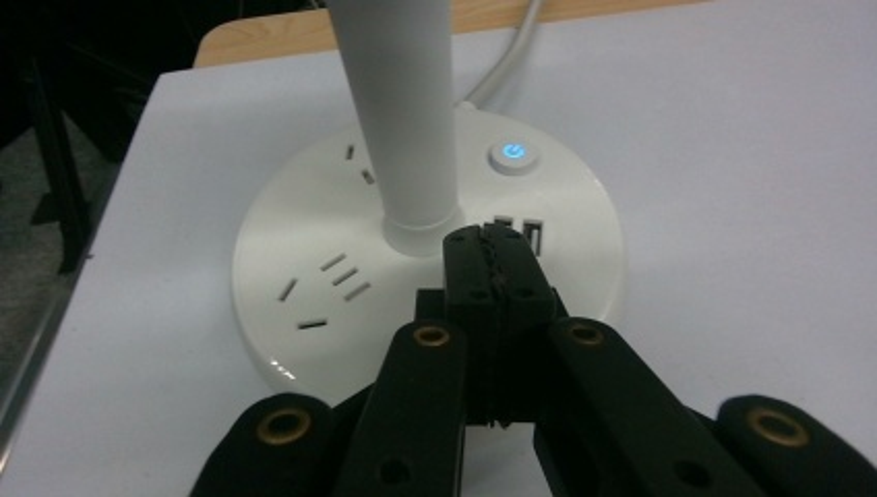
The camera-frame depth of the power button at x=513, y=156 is 6 in.
